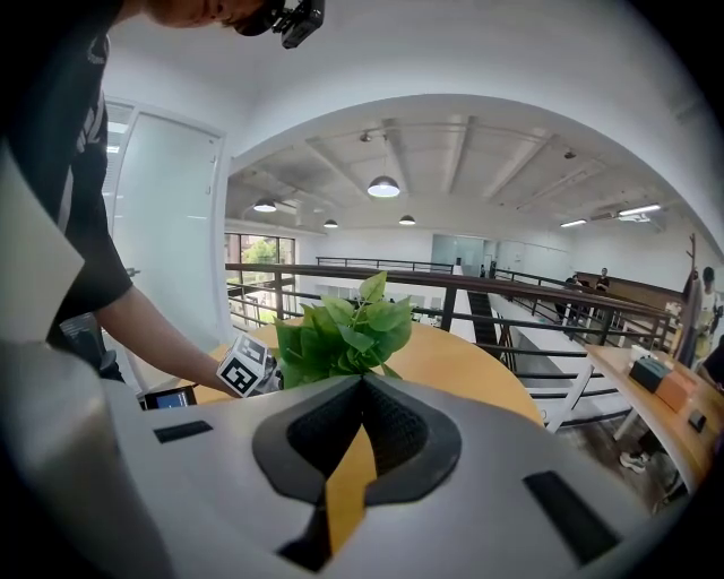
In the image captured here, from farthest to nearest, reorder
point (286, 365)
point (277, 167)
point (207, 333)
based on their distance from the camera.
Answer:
point (277, 167) > point (207, 333) > point (286, 365)

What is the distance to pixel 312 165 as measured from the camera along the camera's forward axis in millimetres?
3649

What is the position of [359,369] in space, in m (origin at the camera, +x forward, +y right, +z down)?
(0.178, -0.004, 0.086)

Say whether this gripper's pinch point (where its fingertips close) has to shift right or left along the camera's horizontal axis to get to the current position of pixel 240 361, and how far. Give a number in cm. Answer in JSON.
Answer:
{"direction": "left", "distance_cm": 19.6}

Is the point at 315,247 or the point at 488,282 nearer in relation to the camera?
the point at 488,282

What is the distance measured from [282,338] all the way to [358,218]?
675.6 centimetres

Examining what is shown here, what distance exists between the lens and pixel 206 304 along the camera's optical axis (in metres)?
1.399

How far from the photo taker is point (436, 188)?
494.4cm

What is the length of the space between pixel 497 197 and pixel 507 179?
1444 mm

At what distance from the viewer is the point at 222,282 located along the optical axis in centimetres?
151.8

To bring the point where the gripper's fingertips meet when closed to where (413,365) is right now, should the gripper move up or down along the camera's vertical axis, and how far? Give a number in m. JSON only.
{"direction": "down", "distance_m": 0.181}

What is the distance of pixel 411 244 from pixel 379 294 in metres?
6.389

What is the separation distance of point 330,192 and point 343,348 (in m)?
6.150

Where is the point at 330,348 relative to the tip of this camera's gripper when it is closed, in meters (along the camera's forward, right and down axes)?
(0.087, -0.031, 0.015)

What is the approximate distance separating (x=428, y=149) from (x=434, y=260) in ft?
12.607

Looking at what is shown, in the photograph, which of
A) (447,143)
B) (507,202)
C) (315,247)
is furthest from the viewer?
(315,247)

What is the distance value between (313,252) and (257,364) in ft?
24.047

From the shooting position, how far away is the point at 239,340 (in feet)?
0.870

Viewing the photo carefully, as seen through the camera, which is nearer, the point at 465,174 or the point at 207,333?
the point at 207,333

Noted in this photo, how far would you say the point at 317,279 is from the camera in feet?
23.739

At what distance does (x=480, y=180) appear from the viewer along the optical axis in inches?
153.79

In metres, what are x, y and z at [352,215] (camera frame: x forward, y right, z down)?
(6.361, -0.420, -2.950)

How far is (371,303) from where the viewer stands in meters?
0.213

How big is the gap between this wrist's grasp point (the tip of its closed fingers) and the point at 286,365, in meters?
0.138

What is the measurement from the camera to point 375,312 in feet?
0.684

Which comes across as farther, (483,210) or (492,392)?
(483,210)

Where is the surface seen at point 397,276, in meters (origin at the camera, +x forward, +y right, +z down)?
(1.019, 0.208, -0.087)
